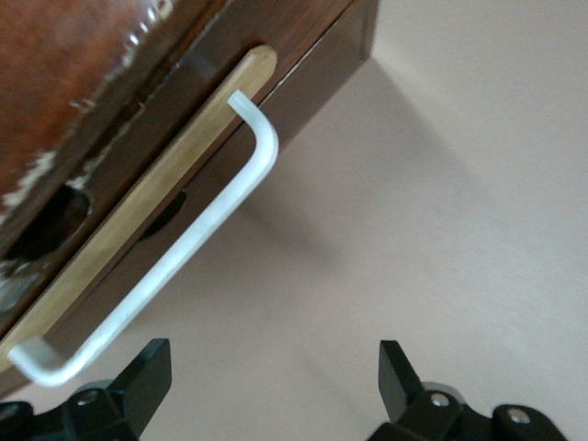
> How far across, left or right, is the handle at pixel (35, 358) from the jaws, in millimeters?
113 to the left
